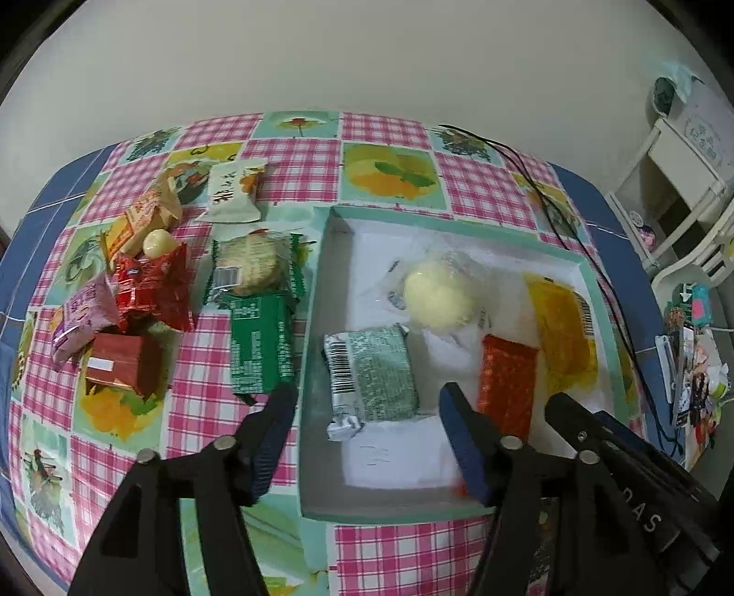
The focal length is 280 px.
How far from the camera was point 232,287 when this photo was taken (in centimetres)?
19.7

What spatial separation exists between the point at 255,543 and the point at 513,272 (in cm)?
32.3

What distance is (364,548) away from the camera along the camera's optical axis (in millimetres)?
134

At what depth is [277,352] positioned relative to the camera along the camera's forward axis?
6.72 inches

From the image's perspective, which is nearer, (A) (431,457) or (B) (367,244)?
(A) (431,457)

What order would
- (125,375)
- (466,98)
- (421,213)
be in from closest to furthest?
(125,375) < (421,213) < (466,98)

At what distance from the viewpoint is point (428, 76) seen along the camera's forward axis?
0.328 m

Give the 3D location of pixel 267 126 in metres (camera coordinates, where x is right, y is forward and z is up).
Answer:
(-0.139, 0.332, 0.245)

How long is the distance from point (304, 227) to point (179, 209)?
0.439 feet

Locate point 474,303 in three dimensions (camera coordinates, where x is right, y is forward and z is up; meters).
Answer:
(0.077, 0.192, -0.003)

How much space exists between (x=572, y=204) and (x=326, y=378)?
46.1 centimetres

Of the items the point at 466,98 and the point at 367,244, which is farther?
the point at 466,98

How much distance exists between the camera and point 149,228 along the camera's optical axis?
21.0cm

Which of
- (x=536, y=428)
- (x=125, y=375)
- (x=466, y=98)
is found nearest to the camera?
(x=125, y=375)

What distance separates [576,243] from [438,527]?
1.256 ft

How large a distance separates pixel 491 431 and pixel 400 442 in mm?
110

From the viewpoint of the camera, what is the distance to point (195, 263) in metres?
0.223

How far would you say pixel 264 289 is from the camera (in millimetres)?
205

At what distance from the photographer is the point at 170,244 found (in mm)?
199

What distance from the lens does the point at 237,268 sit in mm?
204

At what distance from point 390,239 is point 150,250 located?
0.706 ft

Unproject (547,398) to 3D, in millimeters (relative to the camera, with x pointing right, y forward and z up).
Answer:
(158, 199, -85)

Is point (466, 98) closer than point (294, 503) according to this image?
No
